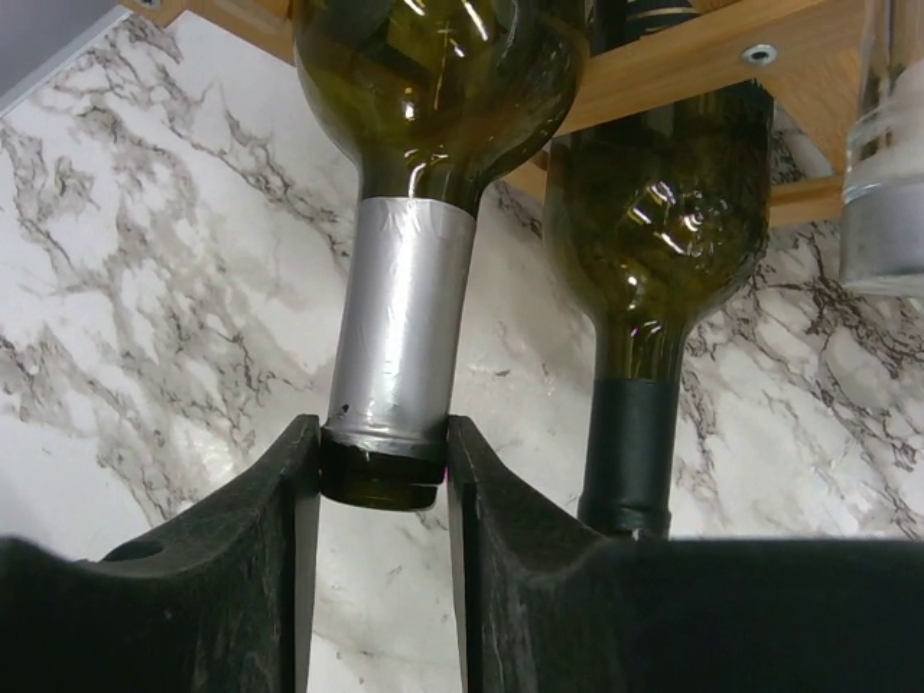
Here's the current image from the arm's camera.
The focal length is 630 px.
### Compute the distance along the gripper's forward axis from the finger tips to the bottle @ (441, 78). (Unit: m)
0.050 metres

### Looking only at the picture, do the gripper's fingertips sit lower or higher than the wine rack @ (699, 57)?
lower

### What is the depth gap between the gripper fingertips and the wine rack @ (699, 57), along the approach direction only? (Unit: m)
0.074 metres

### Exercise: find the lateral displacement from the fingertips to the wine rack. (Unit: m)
right 0.077 metres

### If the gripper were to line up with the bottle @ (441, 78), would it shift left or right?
right

